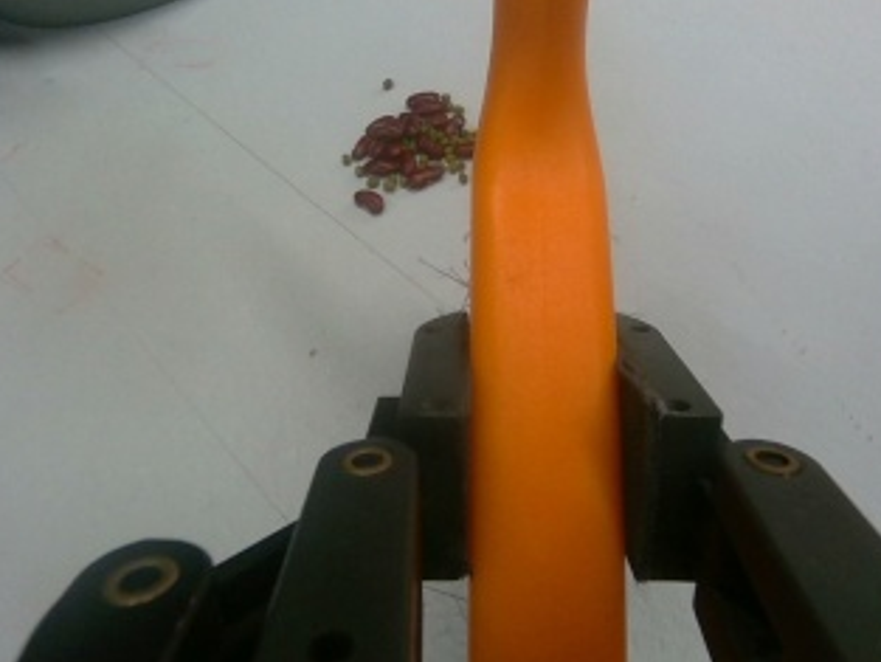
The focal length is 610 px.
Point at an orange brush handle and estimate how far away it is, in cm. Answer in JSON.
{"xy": [547, 516], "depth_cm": 8.1}
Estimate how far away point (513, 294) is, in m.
0.090
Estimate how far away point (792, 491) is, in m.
0.065
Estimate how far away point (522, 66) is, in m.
0.099
